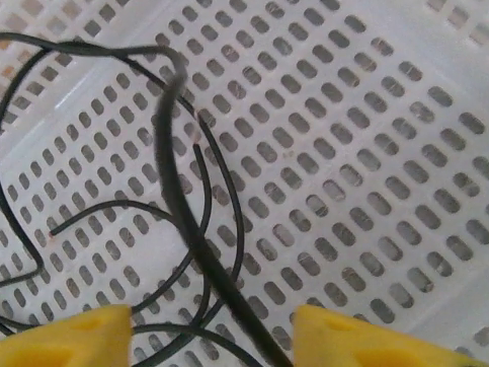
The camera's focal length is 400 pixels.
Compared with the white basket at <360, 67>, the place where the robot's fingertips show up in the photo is lower.
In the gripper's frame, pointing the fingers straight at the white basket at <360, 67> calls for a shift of 0.063 m to the right and 0.040 m up.
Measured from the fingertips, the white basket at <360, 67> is 0.128 m away.
